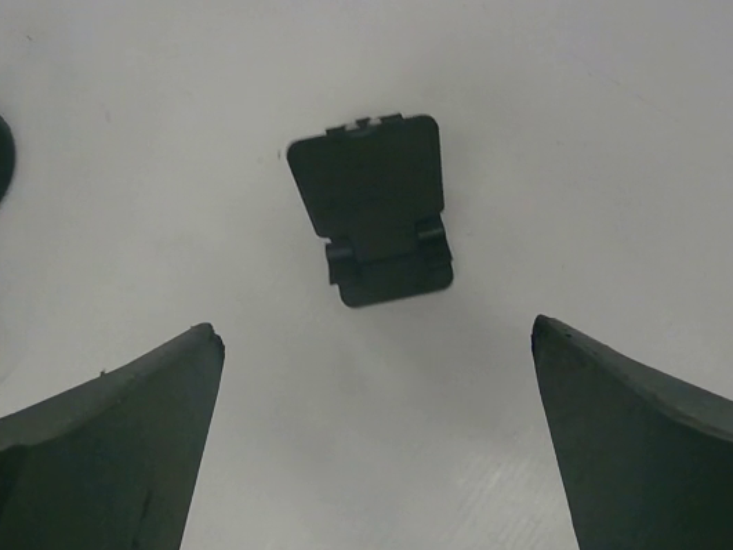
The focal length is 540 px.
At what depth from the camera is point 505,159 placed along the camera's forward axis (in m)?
0.34

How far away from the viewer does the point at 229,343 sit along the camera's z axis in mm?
336

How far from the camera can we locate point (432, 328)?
32.3 centimetres

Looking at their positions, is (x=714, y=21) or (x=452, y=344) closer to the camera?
(x=452, y=344)

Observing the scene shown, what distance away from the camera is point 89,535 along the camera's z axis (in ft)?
0.28

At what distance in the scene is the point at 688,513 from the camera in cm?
7.3

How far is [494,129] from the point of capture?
34.5 cm

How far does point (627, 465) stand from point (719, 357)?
262 mm

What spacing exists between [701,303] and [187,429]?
30.1 cm

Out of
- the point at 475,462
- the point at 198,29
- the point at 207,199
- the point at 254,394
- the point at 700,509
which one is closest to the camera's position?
the point at 700,509

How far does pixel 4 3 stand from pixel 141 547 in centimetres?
46.5

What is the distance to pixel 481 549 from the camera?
0.969 feet

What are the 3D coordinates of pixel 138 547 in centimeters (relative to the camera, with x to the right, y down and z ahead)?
(-4.2, 5.1, 10.1)

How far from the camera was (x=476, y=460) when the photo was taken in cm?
30.5

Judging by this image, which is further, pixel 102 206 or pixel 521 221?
pixel 102 206

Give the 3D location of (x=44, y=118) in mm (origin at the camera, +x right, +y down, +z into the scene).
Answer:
(-229, -112, 386)

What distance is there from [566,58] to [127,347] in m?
0.34

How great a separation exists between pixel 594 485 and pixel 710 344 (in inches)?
9.78

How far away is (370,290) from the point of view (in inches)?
12.65

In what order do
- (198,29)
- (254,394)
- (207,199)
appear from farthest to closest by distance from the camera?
1. (198,29)
2. (207,199)
3. (254,394)

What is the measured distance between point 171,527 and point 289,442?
20.9 centimetres

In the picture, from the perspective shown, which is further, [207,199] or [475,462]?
[207,199]

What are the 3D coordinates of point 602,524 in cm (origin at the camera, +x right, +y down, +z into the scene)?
(4.6, 4.9, 10.3)
